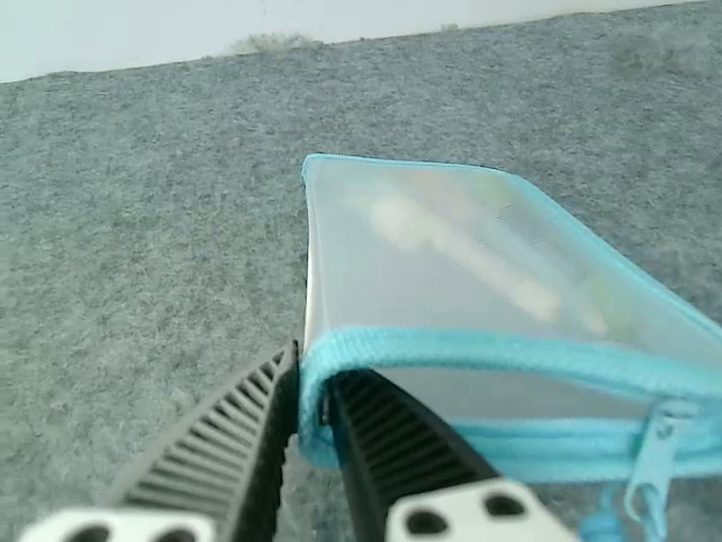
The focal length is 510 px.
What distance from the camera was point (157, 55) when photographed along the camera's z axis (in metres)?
0.366

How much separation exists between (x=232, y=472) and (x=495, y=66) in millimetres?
356

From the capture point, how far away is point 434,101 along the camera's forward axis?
0.342 metres

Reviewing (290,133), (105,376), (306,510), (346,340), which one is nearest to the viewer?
(346,340)

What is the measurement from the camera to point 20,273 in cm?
25.1

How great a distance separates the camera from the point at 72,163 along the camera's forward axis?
0.303 m

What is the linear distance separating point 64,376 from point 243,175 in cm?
14.1

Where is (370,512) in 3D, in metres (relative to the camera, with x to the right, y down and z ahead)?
(0.002, 0.037, 0.079)

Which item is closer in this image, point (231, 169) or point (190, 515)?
point (190, 515)

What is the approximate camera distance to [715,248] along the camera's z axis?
26.1 cm

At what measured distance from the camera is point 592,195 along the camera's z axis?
0.285 metres

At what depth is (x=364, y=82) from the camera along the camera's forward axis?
0.356 metres

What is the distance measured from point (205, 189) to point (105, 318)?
9.3 cm

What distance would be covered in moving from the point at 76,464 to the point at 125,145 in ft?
0.644

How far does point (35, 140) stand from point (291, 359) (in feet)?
0.953

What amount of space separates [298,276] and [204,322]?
0.161 ft

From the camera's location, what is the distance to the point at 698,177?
294mm

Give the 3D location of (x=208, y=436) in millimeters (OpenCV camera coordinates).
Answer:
(-27, 30, 93)

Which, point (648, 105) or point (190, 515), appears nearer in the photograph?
point (190, 515)

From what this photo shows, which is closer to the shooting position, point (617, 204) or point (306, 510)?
point (306, 510)

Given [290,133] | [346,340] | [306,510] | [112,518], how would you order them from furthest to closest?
1. [290,133]
2. [306,510]
3. [346,340]
4. [112,518]

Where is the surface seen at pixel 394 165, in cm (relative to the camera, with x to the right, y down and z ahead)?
(2.0, -5.9, 28.1)

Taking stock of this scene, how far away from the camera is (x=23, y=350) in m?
0.225
